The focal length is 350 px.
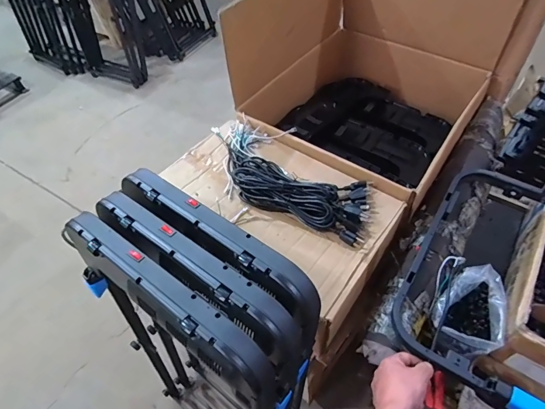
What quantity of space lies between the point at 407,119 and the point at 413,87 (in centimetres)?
13.9

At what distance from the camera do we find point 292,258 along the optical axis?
0.740 meters

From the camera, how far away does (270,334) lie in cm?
51.5

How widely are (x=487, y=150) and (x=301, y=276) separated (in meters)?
0.708

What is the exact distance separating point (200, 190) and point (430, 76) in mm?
852

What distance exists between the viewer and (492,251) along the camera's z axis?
1021 millimetres

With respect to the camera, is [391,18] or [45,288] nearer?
[391,18]

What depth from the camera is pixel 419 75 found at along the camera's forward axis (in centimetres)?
115.9

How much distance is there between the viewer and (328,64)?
4.293 feet

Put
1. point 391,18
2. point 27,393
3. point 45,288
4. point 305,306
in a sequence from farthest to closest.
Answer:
point 45,288 → point 27,393 → point 391,18 → point 305,306

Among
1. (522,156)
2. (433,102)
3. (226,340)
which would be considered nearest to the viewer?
(226,340)

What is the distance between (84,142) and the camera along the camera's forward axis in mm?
2464

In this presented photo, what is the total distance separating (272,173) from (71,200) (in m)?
1.773

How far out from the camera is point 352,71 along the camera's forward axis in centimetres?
129.2

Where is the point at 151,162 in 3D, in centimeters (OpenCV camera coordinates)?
(-73.9, -25.9, 219.6)

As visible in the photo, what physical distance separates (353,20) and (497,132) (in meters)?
0.610

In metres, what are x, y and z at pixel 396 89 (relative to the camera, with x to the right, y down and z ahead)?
(0.454, -0.418, 1.252)

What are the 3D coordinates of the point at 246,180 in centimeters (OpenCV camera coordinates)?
(-5.8, -5.4, 80.8)

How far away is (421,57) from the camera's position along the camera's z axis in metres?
1.107

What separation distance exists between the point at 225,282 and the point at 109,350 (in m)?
1.233

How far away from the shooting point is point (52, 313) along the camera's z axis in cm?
168.2

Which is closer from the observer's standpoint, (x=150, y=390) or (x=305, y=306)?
(x=305, y=306)

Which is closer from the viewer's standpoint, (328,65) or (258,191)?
(258,191)
